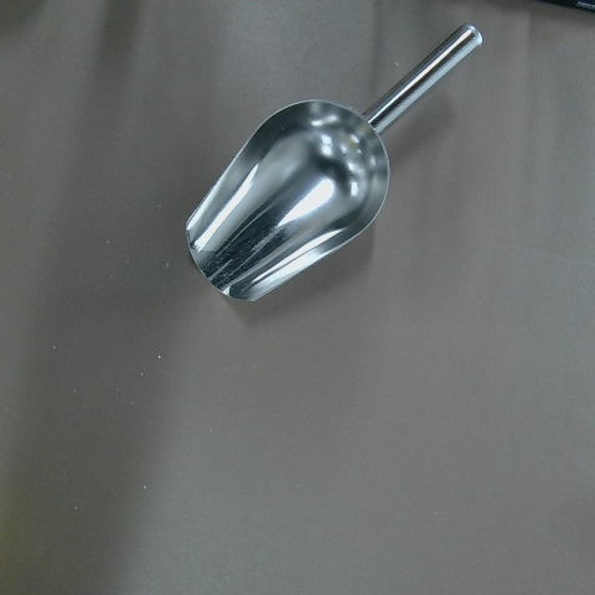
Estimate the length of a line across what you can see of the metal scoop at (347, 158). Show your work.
True size ~ 8.5 cm
Opposite edges: (286, 107), (386, 192)
Size in pixels = sqrt((386 - 286)**2 + (192 - 107)**2) = 131 px
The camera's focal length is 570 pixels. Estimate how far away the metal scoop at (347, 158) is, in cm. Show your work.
Depth = focal length * true size / size in pixels = 570 * 8.5 / 131 = 37.0 cm
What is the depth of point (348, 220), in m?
0.380
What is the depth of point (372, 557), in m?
0.387
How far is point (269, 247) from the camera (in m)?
0.382
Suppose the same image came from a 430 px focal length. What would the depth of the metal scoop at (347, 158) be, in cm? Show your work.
Depth = focal length * true size / size in pixels = 430 * 8.5 / 131 = 27.9 cm
